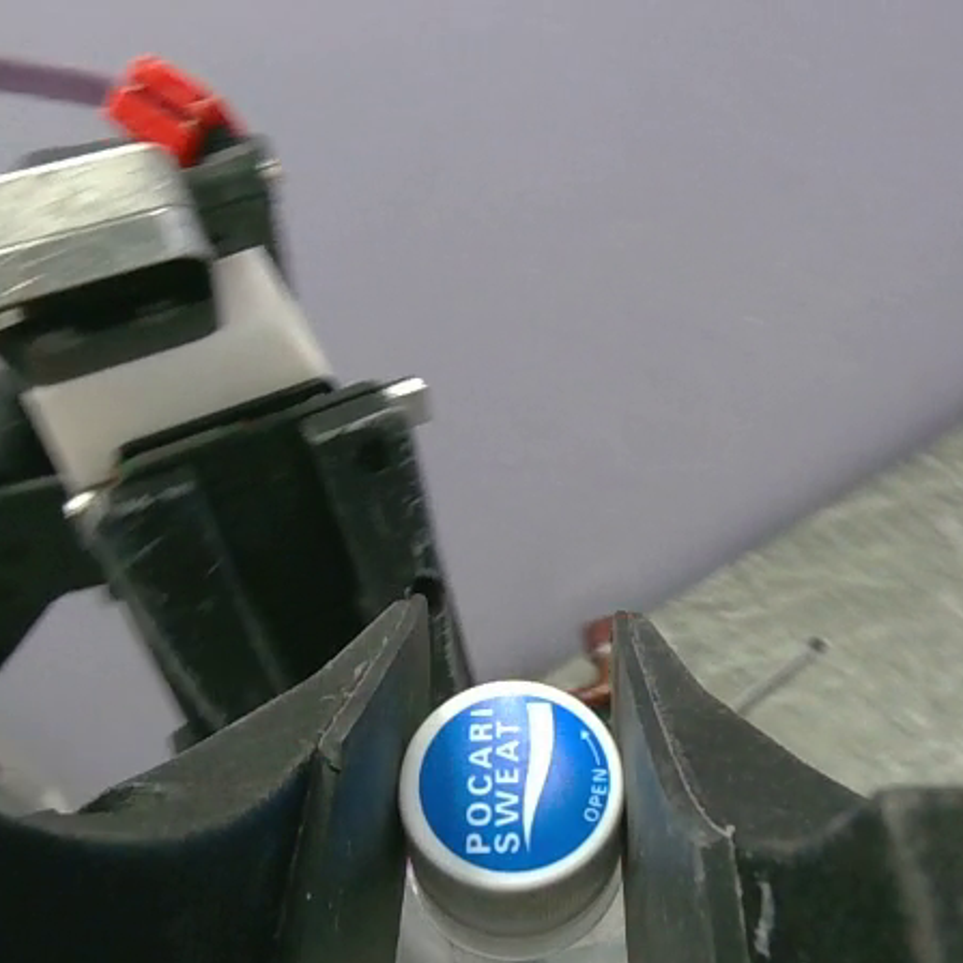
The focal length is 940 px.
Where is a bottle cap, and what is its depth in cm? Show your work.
Location: (510, 772)
Opposite edges: (511, 682), (511, 957)
Size in pixels = 957 - 682 = 275 px
Physical size: about 3.5 cm
Depth = focal length * physical size / size in pixels = 940 * 3.5 / 275 = 12.0 cm
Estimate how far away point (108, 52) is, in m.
0.483
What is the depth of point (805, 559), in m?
0.727
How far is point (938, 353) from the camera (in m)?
0.745
